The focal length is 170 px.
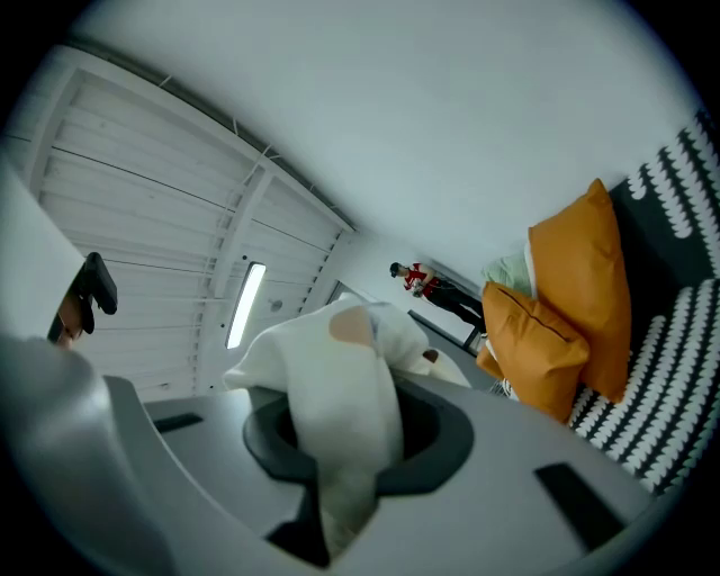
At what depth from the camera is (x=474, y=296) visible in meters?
1.976

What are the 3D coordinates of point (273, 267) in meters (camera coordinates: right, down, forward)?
(-1.131, -0.243, 2.012)

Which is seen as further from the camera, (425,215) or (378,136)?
(425,215)

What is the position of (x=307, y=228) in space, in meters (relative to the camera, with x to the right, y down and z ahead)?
(-0.736, -0.777, 2.158)

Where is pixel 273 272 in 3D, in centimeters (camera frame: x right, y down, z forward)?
(-115.9, -17.5, 206.5)

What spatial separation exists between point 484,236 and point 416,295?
4.027 ft

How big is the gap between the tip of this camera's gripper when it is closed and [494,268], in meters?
0.820

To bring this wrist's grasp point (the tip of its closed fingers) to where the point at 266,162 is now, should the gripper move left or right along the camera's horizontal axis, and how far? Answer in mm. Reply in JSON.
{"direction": "left", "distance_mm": 796}

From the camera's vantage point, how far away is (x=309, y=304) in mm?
2977

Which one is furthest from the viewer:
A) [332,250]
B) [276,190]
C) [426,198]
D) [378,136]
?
[332,250]

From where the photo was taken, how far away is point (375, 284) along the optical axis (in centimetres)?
260.8

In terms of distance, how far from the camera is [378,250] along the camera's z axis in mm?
2604

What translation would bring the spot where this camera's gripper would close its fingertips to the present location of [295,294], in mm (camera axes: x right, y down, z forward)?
(-1080, 79, 2527)

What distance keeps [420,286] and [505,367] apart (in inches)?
63.97

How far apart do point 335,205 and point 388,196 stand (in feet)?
4.029

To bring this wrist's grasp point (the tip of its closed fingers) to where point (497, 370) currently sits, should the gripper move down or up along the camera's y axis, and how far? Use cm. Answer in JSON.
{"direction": "down", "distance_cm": 37.0}

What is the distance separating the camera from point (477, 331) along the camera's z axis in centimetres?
200.5

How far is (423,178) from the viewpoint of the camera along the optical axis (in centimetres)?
70.3

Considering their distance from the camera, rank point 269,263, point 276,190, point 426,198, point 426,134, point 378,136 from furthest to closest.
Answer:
point 269,263 > point 276,190 > point 426,198 > point 378,136 > point 426,134

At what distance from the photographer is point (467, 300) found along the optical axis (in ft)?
6.077

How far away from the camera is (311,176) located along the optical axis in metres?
1.446

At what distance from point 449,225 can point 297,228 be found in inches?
69.37

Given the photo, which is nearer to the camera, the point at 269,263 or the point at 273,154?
the point at 273,154

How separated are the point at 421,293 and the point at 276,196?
2004mm

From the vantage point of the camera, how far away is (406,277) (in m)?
2.140

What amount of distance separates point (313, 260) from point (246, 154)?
5.767ft

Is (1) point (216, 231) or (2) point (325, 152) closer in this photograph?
(2) point (325, 152)
